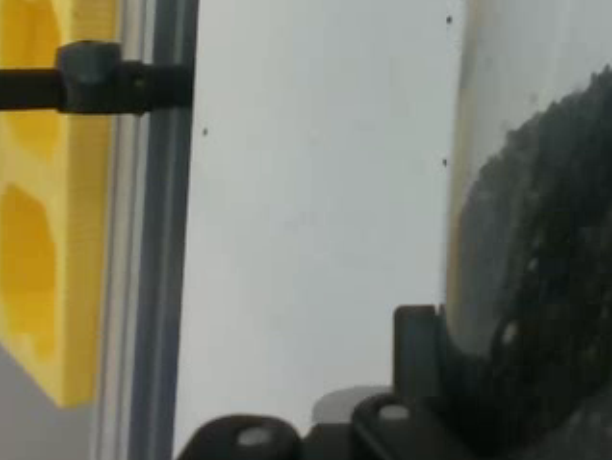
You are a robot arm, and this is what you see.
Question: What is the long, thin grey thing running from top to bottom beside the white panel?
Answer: It looks like a metal rail or frame bar.

Question: How far away does the spot at (287, 95) sit from the point where this was shot? A rough figure will do.
Answer: 510 mm

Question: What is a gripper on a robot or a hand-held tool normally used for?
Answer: It is used for grasping, holding and moving objects.

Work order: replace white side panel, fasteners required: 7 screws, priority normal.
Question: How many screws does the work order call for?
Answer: The work order calls for 7 screws.

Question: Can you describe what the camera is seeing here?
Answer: A plain white panel with a few small dark dots runs down the middle of the view. To its left are a metal rail, a black rod with a fitting and a yellow piece with large recesses, while a dark, rough mass sits behind a cloudy clear surface on the right. Black parts, probably the gripper's, show at the bottom.

Question: Please determine whether the spot at (374, 241) is closer to the camera than the yellow block at pixel (47, 168). (Y/N)
Answer: Y

